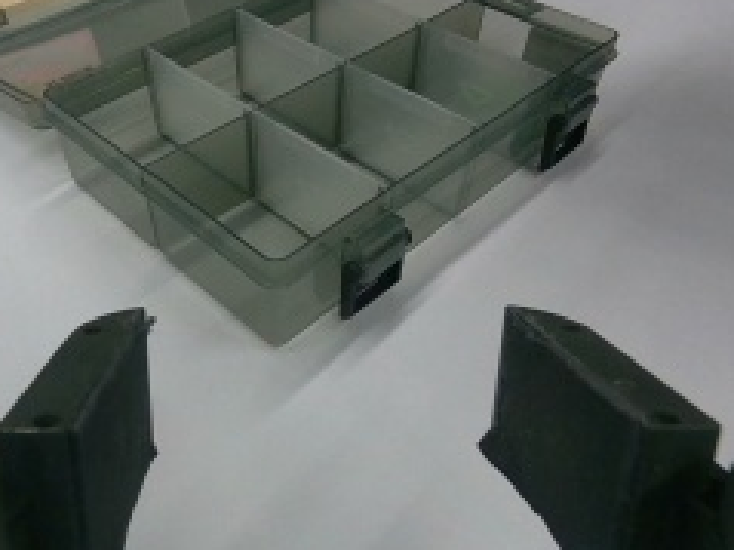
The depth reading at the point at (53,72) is 325 mm.
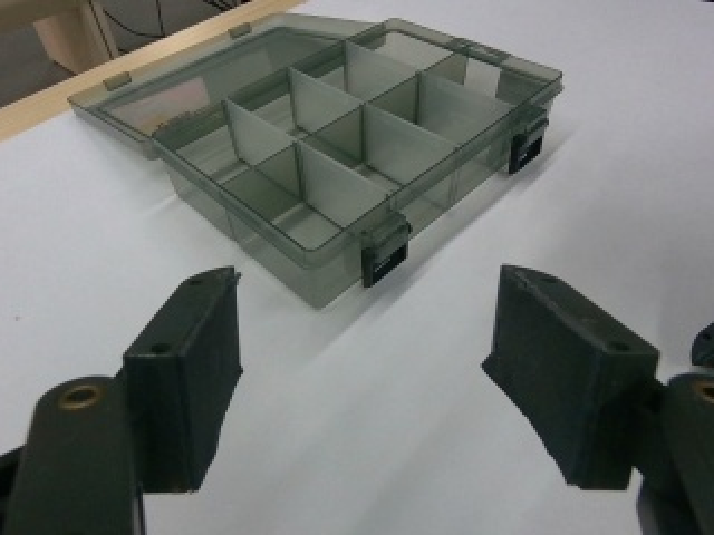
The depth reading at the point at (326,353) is 208 mm.
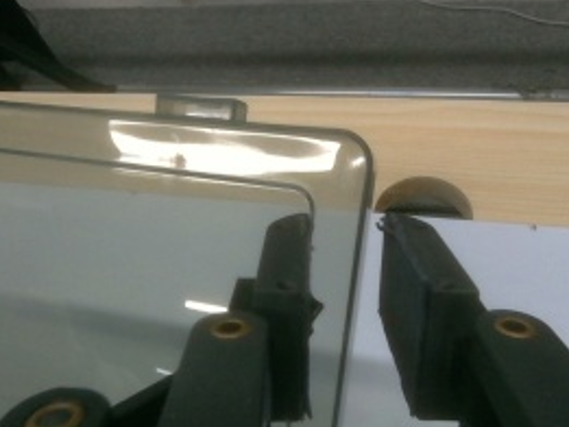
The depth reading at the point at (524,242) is 201 mm.
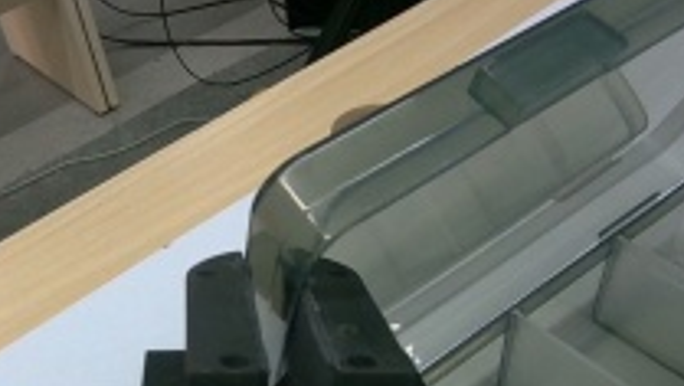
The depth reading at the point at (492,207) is 183 mm.
